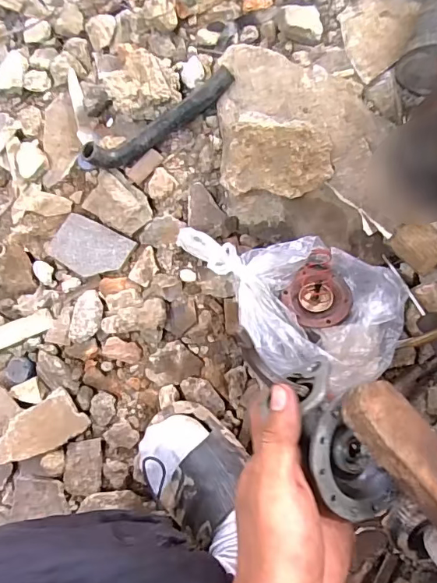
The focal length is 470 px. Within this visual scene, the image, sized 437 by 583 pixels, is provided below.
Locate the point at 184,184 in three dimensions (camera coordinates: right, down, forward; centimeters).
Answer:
(-4.4, -13.7, 60.5)

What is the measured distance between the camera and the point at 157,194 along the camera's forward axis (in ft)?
1.963

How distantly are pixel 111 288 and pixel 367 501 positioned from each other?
0.405 meters

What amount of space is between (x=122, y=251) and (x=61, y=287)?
0.092 m

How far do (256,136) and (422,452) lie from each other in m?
0.396

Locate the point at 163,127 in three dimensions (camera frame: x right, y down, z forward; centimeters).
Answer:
(-6.9, -20.6, 59.6)

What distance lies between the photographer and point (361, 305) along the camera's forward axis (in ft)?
1.702

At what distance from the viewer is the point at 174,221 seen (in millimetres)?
586

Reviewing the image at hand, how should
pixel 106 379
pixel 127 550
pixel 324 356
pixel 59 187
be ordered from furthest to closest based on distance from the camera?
pixel 59 187 → pixel 106 379 → pixel 324 356 → pixel 127 550

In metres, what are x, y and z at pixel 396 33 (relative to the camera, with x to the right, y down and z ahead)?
(0.219, -0.316, 0.580)

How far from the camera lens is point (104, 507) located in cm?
53.2

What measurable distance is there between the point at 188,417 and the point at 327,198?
0.980 ft

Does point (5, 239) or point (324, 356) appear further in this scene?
point (5, 239)

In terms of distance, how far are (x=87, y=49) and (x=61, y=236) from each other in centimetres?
26.1

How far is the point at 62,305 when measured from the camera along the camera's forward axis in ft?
1.975

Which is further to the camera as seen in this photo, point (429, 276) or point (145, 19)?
point (145, 19)

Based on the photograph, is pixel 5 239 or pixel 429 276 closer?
pixel 429 276

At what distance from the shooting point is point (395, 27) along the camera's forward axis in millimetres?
582

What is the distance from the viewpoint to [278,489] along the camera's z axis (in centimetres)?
24.3

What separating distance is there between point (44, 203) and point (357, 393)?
509 millimetres

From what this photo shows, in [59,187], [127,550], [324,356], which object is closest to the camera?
[127,550]

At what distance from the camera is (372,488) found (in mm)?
295

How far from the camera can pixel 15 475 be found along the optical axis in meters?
0.573
